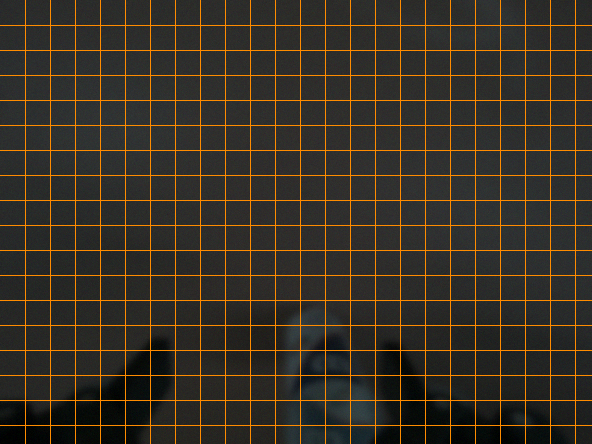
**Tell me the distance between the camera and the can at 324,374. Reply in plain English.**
The distance from the camera to the can at 324,374 is 29.0 cm.

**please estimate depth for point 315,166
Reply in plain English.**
Looking through the camera, point 315,166 is about 46.7 cm away.

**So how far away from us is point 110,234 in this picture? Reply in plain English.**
Point 110,234 lies at roughly 46.6 cm from the camera.

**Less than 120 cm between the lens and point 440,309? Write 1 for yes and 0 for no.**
1

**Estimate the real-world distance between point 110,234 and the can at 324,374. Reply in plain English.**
The distance separating point 110,234 and the can at 324,374 is roughly 33.8 cm.

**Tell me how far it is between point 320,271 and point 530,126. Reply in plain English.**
The distance of point 320,271 from point 530,126 is about 33.8 cm.

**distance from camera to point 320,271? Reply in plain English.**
The depth at point 320,271 is 47.8 cm.

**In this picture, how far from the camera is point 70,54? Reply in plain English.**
The camera sees point 70,54 at a depth of 44.8 cm.

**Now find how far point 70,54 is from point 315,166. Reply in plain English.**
The distance from point 315,166 to point 70,54 is 33.9 cm.

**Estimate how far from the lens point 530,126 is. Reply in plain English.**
Looking through the camera, point 530,126 is about 47.1 cm away.

